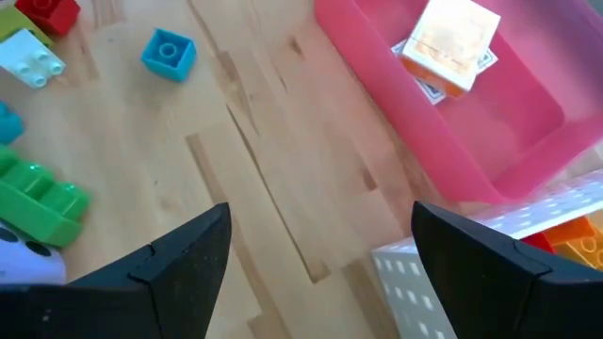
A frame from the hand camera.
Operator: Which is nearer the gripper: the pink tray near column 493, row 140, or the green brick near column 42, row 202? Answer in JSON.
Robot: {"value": "green brick"}
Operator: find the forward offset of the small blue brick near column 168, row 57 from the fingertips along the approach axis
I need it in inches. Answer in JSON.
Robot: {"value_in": 6.8}
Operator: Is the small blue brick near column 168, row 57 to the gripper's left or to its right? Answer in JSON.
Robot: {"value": "left"}
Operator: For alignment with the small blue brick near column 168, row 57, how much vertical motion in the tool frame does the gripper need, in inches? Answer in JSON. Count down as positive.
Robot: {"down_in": -2.1}
